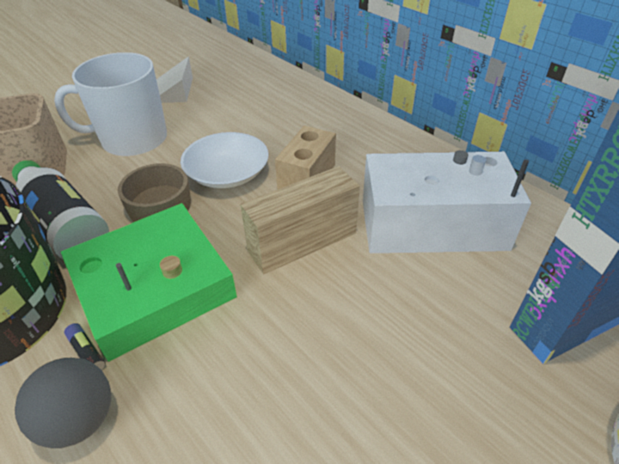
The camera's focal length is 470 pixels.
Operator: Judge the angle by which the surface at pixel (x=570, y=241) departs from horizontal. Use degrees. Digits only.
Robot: 90
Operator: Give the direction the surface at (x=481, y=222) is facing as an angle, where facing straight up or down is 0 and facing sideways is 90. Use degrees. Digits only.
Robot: 90
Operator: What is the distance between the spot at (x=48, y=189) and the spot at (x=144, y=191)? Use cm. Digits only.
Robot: 10
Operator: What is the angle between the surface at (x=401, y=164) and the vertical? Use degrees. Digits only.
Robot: 90
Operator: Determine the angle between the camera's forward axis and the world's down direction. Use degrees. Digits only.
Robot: 45
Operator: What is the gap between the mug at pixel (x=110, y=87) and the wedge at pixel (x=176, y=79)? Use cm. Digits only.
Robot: 5
